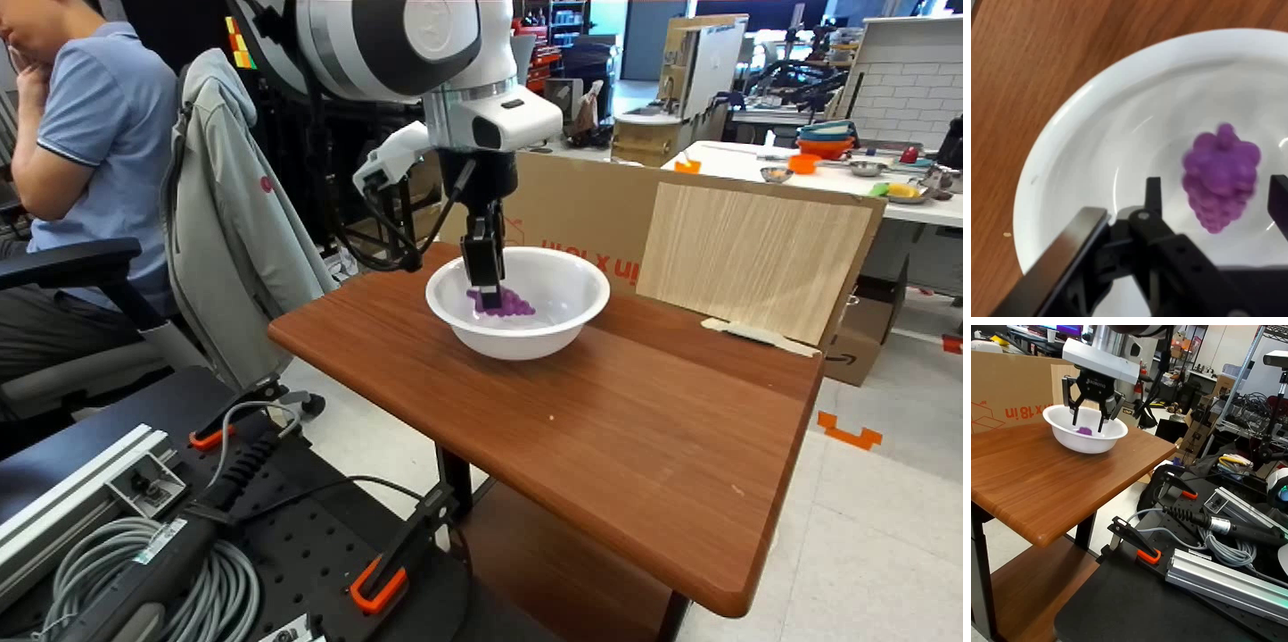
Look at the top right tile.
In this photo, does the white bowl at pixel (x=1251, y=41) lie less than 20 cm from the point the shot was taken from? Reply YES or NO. YES.
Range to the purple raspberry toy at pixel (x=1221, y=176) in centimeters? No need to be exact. Roughly 16 cm.
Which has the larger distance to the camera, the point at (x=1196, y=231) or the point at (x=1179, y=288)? The point at (x=1196, y=231).
